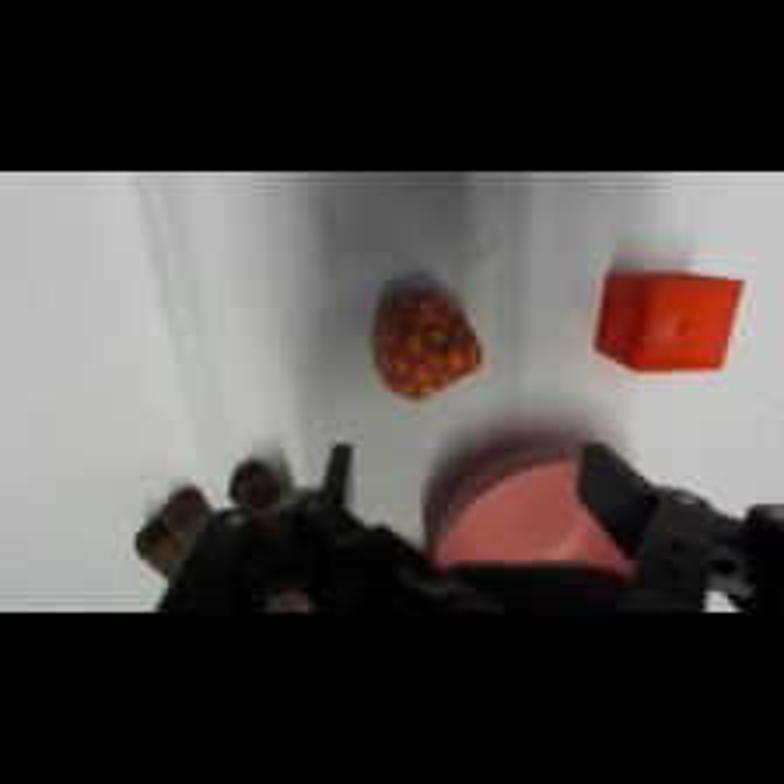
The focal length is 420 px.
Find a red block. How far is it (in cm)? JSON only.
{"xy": [670, 320], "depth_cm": 26.0}
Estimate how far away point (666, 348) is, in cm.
26.5
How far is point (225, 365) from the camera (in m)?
0.306
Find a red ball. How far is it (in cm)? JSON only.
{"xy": [425, 341], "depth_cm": 25.4}
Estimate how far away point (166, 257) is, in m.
0.280
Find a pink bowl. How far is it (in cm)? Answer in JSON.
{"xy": [519, 516], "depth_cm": 35.7}
